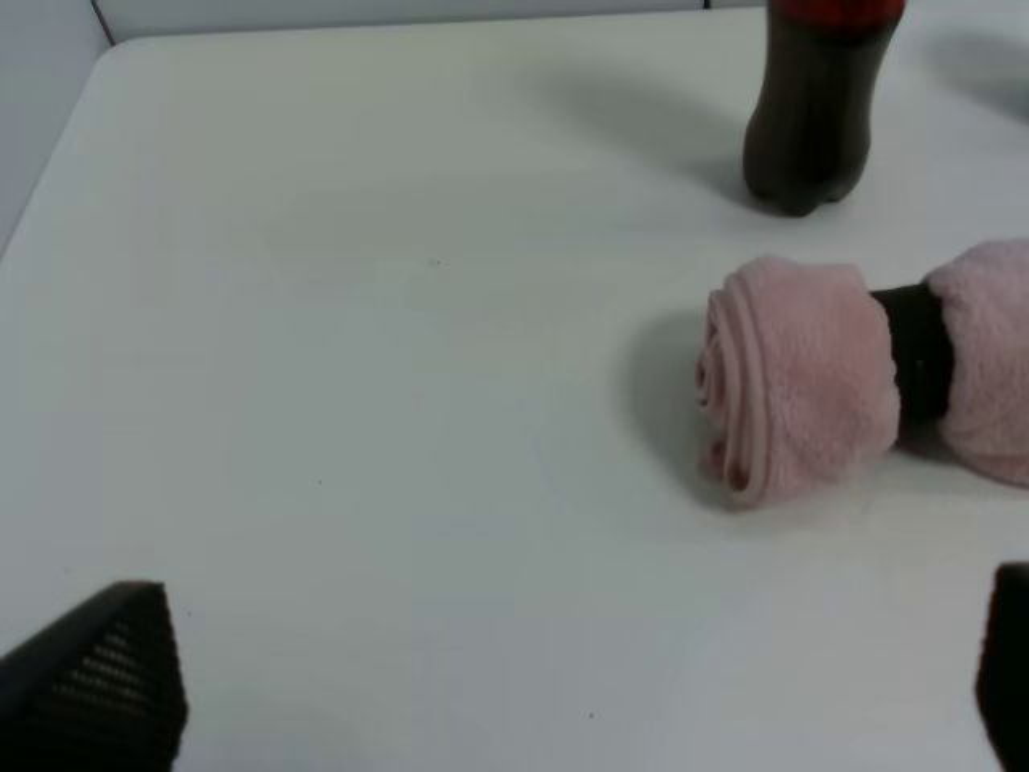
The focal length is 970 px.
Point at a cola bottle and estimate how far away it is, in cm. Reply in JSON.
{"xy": [812, 105], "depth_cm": 44.8}
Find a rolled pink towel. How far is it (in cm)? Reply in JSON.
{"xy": [804, 378], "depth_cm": 36.1}
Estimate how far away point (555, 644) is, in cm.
37.6
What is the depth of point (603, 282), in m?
0.486
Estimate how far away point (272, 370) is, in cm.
46.4
